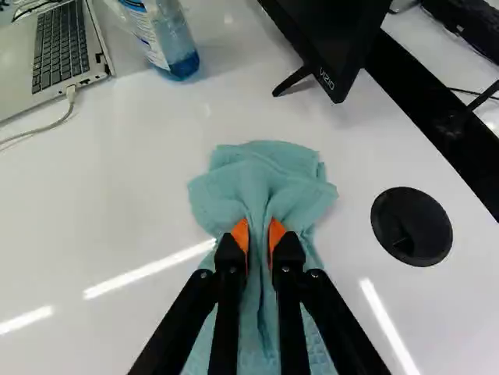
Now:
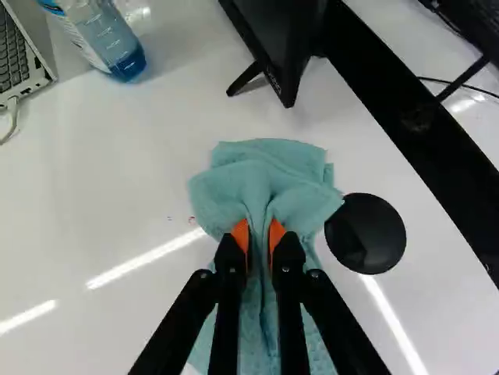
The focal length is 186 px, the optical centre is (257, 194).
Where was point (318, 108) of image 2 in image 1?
[358, 110]
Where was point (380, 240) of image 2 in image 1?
[427, 232]
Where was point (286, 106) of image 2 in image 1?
[335, 102]
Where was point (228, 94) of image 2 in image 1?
[274, 95]
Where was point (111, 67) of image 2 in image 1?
[170, 65]
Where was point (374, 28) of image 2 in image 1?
[406, 46]
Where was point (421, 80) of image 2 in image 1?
[452, 90]
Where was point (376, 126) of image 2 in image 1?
[413, 129]
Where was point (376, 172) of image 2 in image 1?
[418, 169]
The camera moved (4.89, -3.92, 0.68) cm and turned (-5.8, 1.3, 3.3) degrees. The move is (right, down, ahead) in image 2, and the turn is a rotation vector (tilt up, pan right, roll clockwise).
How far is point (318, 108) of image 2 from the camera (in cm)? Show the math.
Same point in image 1: (358, 110)
Lens distortion: small
With the camera's turn undone = (358, 110) rotated by (5.8, -1.3, -3.3) degrees = (352, 81)
Parallax in x = 352 − 318 = 34 px
Pixels from centre = 352 − 257 = 95 px
Depth = (focal length × move right − pixels from centre × move ahead) ÷ parallax = (186 × 4.89 − 95 × 0.68) ÷ 34 = (909.54 − 64.6) ÷ 34 = 844.94 ÷ 34 = 24.9 cm
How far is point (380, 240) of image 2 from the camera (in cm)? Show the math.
Same point in image 1: (427, 232)
Lens distortion: small
With the camera's turn undone = (427, 232) rotated by (5.8, -1.3, -3.3) degrees = (419, 203)
Parallax in x = 419 − 380 = 39 px
Pixels from centre = 419 − 257 = 162 px
Depth = (focal length × move right − pixels from centre × move ahead) ÷ parallax = (186 × 4.89 − 162 × 0.68) ÷ 39 = (909.54 − 110.16) ÷ 39 = 799.38 ÷ 39 = 20.5 cm
